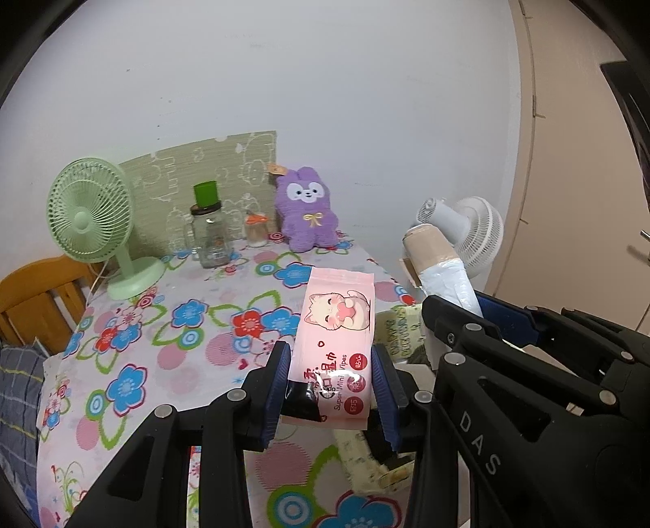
the purple plush bunny at (310, 224), width
=> 120 mm, roughly.
Quick one: depth of the purple plush bunny at (310, 224)?
=> Maybe 554 mm.
